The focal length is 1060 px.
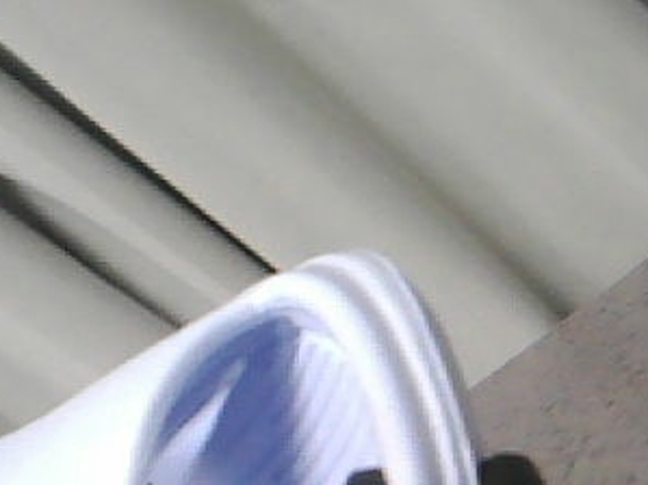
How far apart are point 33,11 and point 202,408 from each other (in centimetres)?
44.6

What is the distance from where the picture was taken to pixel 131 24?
570mm

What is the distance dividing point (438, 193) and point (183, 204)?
0.15 metres

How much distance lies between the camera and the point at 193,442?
17.5 centimetres

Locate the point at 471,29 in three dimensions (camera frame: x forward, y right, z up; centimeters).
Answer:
(54.3, 7.6, 11.0)

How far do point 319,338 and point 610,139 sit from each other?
16.71 inches

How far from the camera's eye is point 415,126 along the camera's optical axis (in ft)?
1.95

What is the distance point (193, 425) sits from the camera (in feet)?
0.57

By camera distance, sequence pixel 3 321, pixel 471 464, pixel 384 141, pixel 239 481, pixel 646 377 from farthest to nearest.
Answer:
pixel 3 321, pixel 384 141, pixel 646 377, pixel 239 481, pixel 471 464

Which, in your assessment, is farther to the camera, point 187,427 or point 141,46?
point 141,46

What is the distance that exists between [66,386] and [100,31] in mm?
254

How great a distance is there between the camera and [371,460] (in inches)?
6.05

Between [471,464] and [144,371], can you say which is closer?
[471,464]

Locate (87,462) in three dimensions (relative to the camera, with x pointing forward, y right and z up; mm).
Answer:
(168, -36, -34)

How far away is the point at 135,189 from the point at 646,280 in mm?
292

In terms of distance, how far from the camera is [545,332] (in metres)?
0.62

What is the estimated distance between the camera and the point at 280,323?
0.524 ft

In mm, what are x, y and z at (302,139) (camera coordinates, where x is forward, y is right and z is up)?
(586, -12, 56)

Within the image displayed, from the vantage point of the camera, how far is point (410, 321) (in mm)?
120

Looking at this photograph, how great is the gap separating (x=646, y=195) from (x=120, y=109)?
289 millimetres

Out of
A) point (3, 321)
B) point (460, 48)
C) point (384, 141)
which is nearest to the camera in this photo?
point (460, 48)

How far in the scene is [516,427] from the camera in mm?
568

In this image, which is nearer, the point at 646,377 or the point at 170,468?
the point at 170,468
